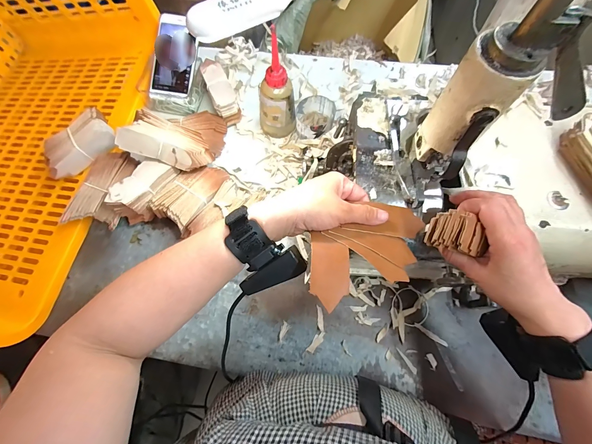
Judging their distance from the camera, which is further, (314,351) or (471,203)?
(314,351)

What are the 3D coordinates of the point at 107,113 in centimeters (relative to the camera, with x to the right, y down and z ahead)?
(-34.7, -19.9, 51.8)

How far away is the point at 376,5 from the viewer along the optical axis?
3.491ft

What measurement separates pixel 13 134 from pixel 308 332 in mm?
674

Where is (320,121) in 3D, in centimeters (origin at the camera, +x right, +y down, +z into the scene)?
(4.6, -18.6, 52.7)

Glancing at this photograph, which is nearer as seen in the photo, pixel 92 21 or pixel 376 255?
pixel 376 255

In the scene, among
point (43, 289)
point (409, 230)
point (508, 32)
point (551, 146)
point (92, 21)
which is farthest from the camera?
point (92, 21)

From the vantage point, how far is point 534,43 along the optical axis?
183 mm

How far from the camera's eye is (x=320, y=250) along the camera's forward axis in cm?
27.6

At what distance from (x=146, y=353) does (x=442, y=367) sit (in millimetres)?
384

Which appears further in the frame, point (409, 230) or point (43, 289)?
point (43, 289)

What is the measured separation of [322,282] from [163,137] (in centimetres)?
31.8

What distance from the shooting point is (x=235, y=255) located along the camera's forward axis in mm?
267

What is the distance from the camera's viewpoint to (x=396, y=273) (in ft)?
0.956

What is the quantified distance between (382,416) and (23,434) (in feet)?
0.888

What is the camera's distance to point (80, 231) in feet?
1.443

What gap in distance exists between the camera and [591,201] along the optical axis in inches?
13.27

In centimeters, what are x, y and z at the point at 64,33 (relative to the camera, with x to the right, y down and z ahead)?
(-50.9, -41.3, 61.9)

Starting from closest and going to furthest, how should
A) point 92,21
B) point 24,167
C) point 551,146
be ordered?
point 551,146 < point 24,167 < point 92,21

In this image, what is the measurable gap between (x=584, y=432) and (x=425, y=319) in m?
0.195

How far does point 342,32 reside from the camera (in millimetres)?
1129

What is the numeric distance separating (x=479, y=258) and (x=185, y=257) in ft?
0.960

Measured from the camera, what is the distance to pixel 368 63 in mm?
599
